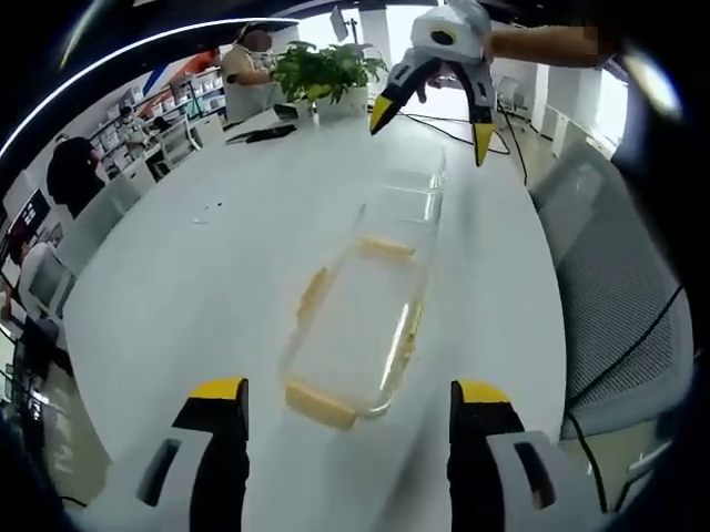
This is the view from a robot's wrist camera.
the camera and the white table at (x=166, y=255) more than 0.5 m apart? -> No.
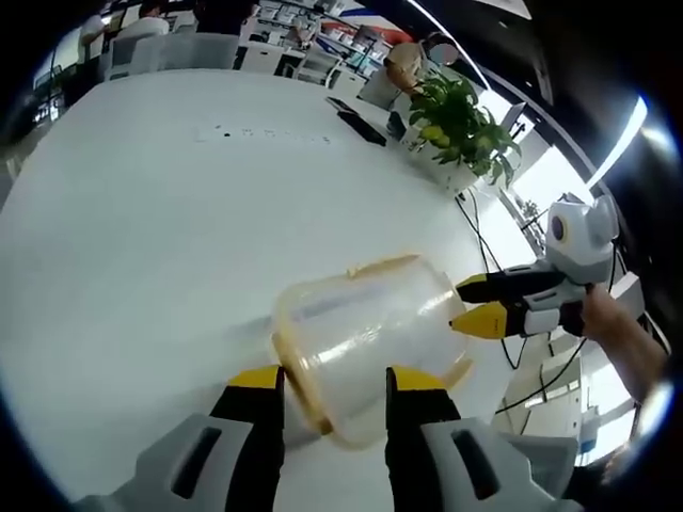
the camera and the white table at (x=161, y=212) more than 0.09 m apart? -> Yes.
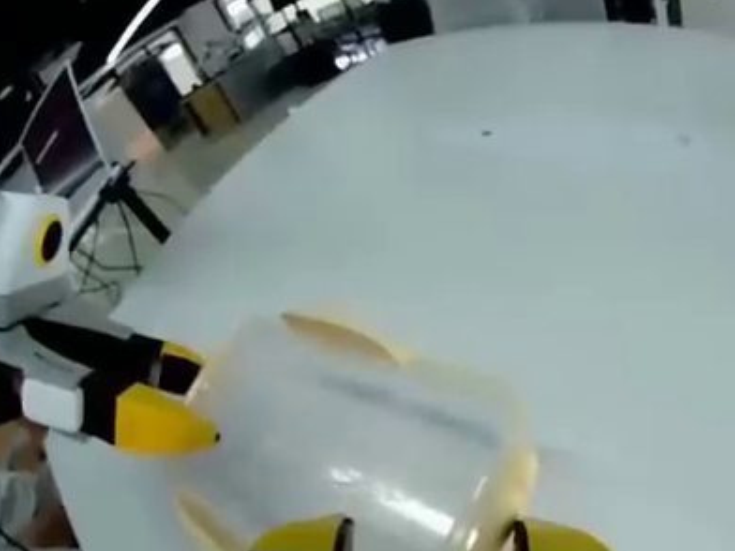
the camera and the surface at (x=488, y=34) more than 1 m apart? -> No.
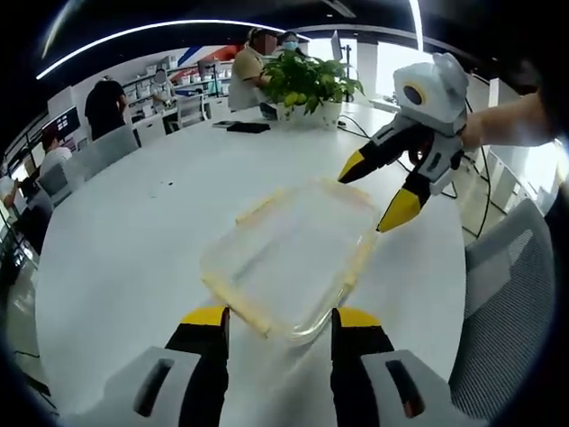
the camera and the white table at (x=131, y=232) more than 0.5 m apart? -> No.
